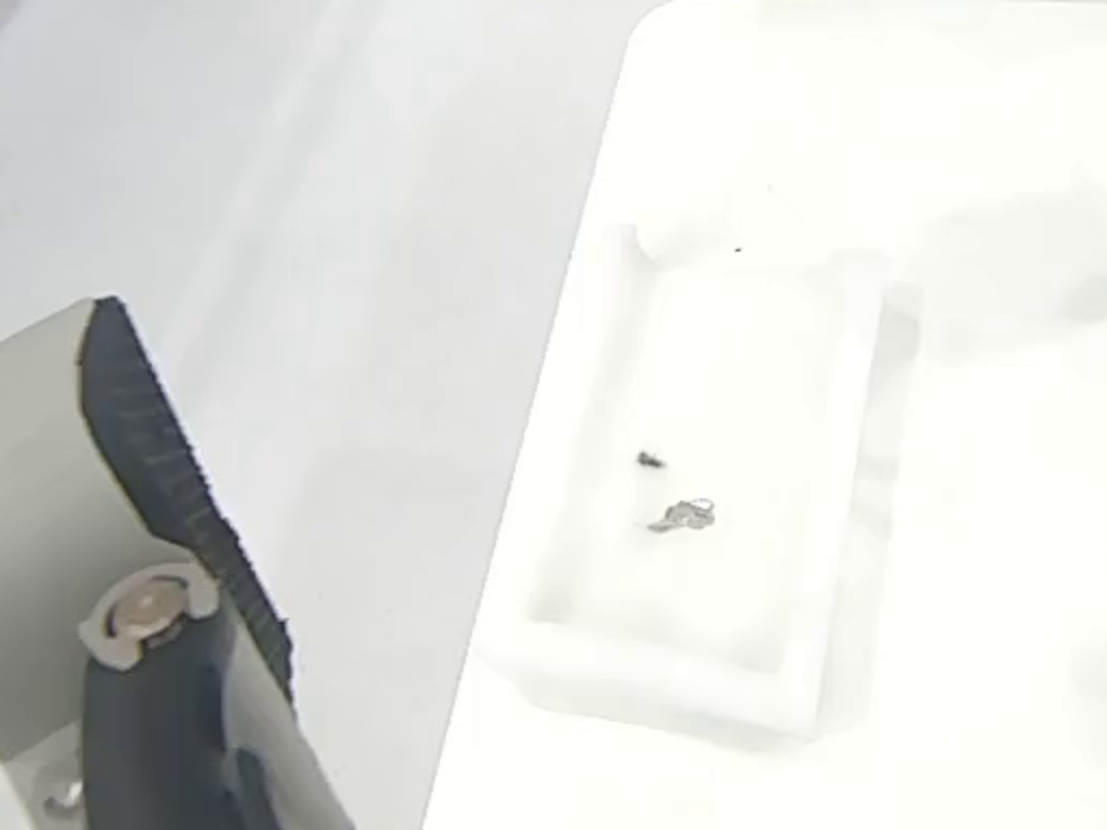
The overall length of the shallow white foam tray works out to 261 mm.
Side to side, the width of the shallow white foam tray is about 166 mm.
